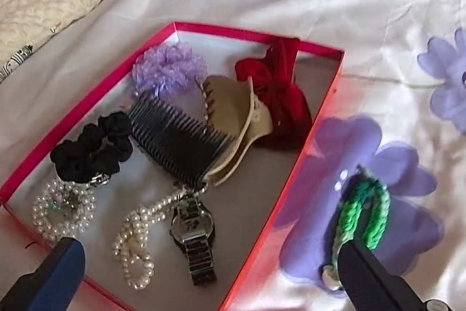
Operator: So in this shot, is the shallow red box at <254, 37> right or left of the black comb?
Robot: Right.
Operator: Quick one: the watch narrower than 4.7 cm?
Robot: Yes.
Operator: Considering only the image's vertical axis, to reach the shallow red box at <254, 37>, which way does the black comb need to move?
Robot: Up.
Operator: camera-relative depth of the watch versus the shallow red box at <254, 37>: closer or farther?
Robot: Closer.
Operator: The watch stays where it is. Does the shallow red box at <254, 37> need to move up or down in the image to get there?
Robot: Down.
